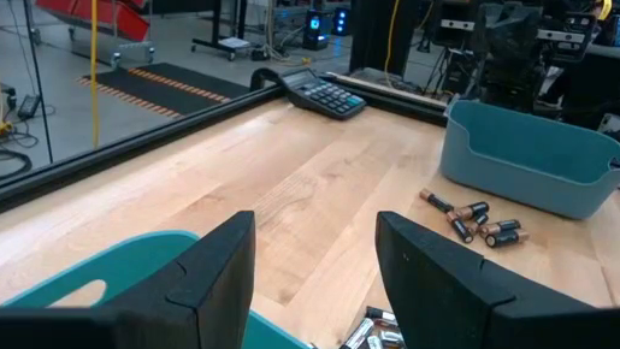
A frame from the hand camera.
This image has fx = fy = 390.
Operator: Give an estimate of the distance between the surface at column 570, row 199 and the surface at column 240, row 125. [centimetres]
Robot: That's roughly 43.4 cm.
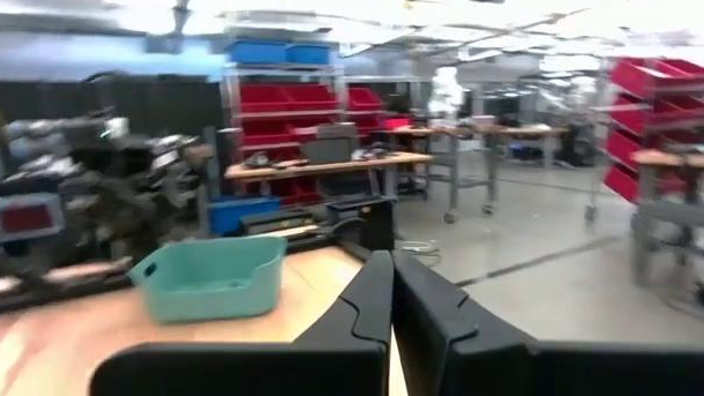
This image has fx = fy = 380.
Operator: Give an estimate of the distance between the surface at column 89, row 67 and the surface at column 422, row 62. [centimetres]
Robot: That's roughly 416.1 cm.
